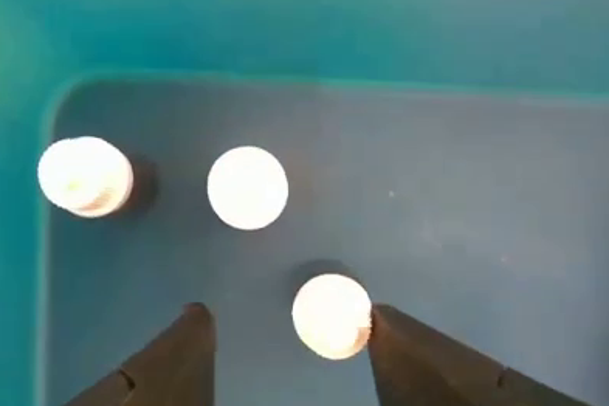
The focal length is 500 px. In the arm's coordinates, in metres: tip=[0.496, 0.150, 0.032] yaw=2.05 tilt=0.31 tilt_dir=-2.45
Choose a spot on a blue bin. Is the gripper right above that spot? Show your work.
Blue bin: at (485, 99)
Going straight down, the gripper lands at: (294, 321)
Offset right in the image ≈ 0.054 m
Offset up in the image ≈ 0.056 m
Image right, in the arm's axes = (cos(yaw), sin(yaw)) = (cos(2.05), sin(2.05)) = (-0.461, 0.887)
Image up, in the arm's axes = (-sin(yaw), cos(yaw)) = (-0.887, -0.461)
Move = offset right × image right + offset up × image up = 0.054 × (-0.461, 0.887) + 0.056 × (-0.887, -0.461) = (-0.075, 0.022) m
Goal = tip + move = (0.496, 0.150) + (-0.075, 0.022) = (0.421, 0.172) m
Length of the move = √((-0.075)² + 0.022²) = 0.078 m
Lined up (within 0.02 m)? 0.078 ≥ 0.02, so no
